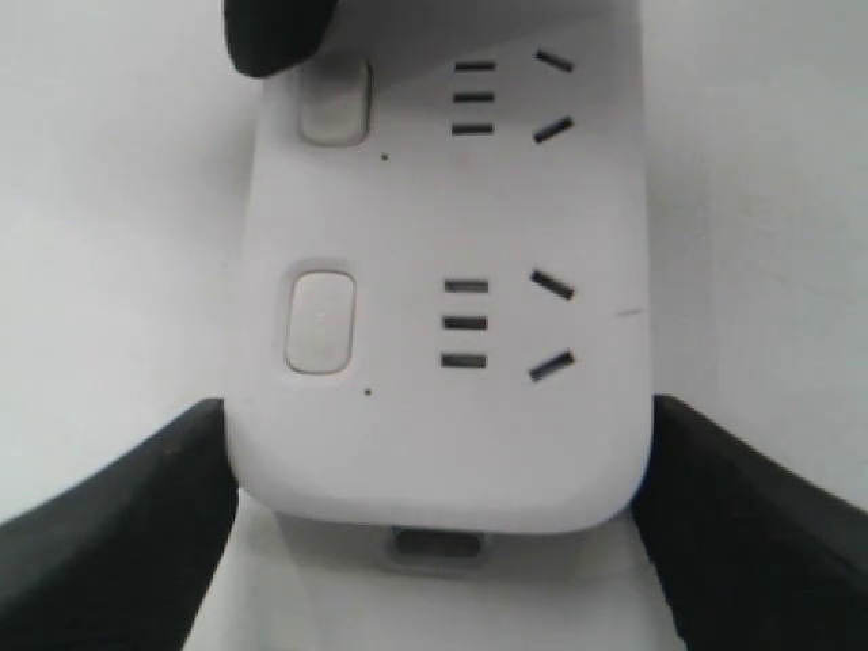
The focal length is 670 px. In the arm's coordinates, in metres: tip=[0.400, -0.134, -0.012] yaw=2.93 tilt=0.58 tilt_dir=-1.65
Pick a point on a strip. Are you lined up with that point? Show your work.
Strip: pixel (448, 407)
Going straight down, the gripper lands at: (440, 473)
Offset right in the image ≈ 0.003 m
Offset up in the image ≈ 0.011 m
Image right, in the arm's axes = (cos(yaw), sin(yaw)) = (cos(2.93), sin(2.93)) = (-0.978, 0.210)
Image up, in the arm's axes = (-sin(yaw), cos(yaw)) = (-0.210, -0.978)
Move = offset right × image right + offset up × image up = 0.003 × (-0.978, 0.210) + 0.011 × (-0.210, -0.978) = (-0.005, -0.010) m
Target = tip + move = (0.400, -0.134) + (-0.005, -0.010) = (0.395, -0.144) m
Distance to move = √((-0.005)² + (-0.010)²) = 0.011 m
Lined up (within 0.02 m)? 0.011 < 0.02, so yes
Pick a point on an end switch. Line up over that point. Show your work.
End switch: pixel (320, 320)
Going straight down, the gripper lands at: (440, 473)
Offset right in the image ≈ -0.020 m
Offset up in the image ≈ 0.025 m
Image right, in the arm's axes = (cos(yaw), sin(yaw)) = (cos(2.93), sin(2.93)) = (-0.978, 0.210)
Image up, in the arm's axes = (-sin(yaw), cos(yaw)) = (-0.210, -0.978)
Move = offset right × image right + offset up × image up = -0.020 × (-0.978, 0.210) + 0.025 × (-0.210, -0.978) = (0.014, -0.029) m
Target = tip + move = (0.400, -0.134) + (0.014, -0.029) = (0.414, -0.163) m
Distance to move = √(0.014² + (-0.029)²) = 0.032 m
Lined up before moving (within 0.02 m)? 0.032 ≥ 0.02, so no
